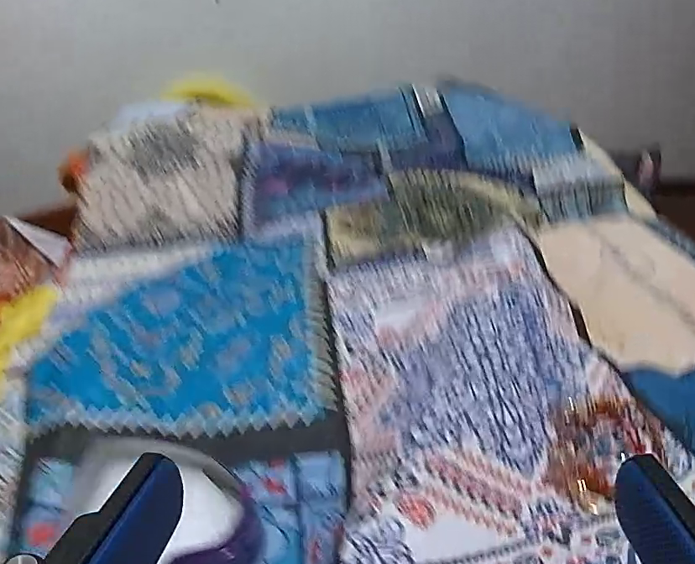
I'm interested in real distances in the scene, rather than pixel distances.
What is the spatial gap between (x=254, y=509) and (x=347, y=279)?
20.1 centimetres

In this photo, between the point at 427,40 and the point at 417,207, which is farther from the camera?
the point at 427,40

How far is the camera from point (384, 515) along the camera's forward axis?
0.662ft

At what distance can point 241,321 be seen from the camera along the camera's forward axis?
0.369 m

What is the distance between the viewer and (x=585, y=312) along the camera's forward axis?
12.66 inches

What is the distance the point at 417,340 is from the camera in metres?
0.327

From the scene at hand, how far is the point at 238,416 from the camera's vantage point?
307 mm

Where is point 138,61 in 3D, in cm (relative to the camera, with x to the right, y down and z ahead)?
(-61.4, -64.0, 131.6)

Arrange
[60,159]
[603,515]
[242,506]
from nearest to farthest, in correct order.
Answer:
1. [603,515]
2. [242,506]
3. [60,159]

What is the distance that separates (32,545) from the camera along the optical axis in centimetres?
21.9

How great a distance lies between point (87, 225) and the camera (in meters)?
0.608

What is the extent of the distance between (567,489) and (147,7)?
150.8 centimetres

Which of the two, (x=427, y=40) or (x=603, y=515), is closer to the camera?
(x=603, y=515)

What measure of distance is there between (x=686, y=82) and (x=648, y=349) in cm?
194.7

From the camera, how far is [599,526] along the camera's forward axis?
17.8cm

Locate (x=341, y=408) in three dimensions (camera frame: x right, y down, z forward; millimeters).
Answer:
(-4, 76, 308)

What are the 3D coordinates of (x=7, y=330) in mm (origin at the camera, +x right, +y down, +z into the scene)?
(-402, 49, 511)

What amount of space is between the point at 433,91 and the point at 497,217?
43.4 centimetres

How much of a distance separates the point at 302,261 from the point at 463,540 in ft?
1.086

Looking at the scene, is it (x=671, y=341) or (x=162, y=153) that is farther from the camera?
(x=162, y=153)

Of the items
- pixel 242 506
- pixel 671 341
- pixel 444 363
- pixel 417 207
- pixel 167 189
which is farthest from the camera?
pixel 167 189

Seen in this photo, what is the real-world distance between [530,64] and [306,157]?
3.858 ft

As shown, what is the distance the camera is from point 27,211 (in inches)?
57.61
